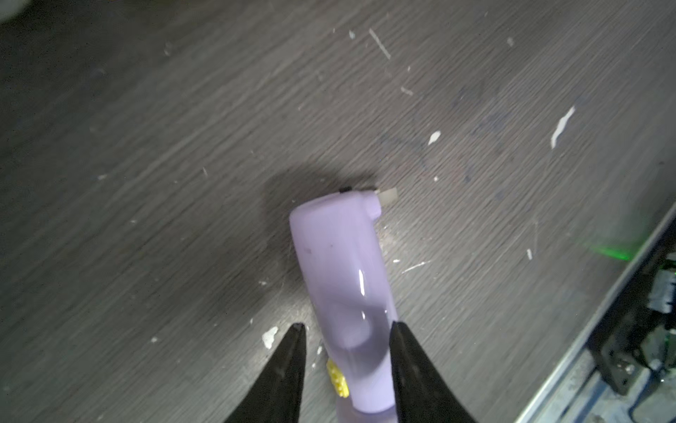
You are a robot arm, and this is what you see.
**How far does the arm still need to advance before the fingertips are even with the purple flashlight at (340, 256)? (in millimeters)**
8 millimeters.

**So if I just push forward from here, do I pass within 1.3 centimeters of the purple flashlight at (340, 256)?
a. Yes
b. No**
b

